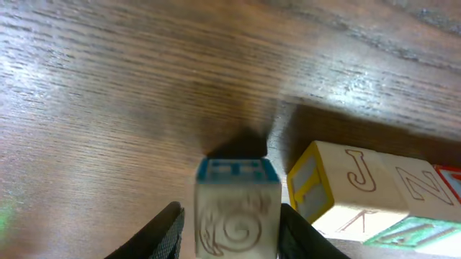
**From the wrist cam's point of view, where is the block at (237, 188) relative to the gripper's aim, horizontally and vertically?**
Needs 3 mm right and 21 mm up to point at the block at (237, 188).

